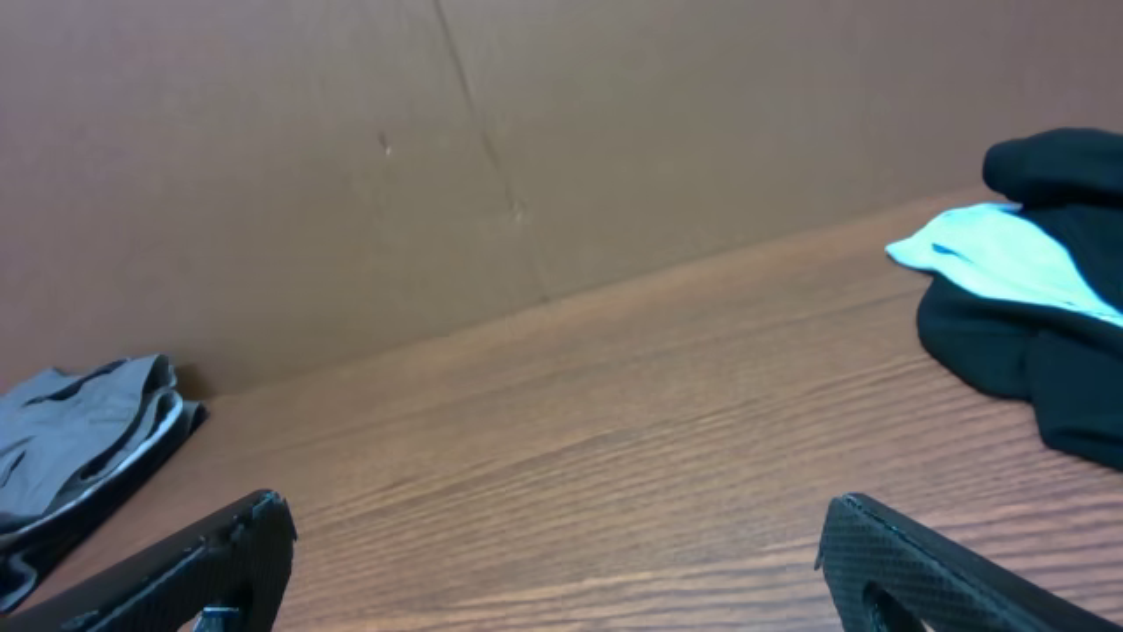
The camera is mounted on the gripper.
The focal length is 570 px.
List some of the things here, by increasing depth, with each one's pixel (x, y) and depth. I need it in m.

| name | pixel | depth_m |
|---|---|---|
| black cloth | [1067, 366] | 0.302 |
| light blue cloth | [987, 250] | 0.422 |
| gray folded cloth | [60, 434] | 0.616 |
| black cloth | [137, 395] | 0.637 |

